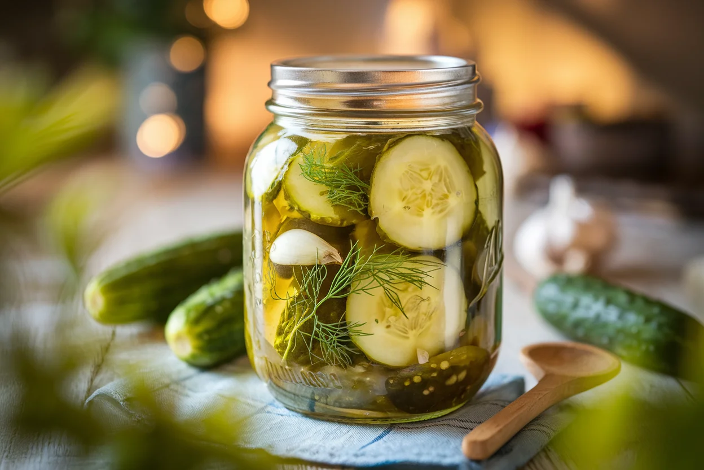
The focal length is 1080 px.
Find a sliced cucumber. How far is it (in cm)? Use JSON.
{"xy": [419, 322], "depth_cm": 36.2}
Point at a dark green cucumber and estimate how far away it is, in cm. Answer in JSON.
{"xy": [161, 279], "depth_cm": 48.1}
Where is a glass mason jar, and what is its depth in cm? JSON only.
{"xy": [374, 239], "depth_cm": 35.6}
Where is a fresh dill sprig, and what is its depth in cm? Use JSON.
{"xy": [344, 286], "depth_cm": 35.8}
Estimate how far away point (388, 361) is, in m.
0.359
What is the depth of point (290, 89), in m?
0.374
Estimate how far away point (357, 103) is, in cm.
36.1
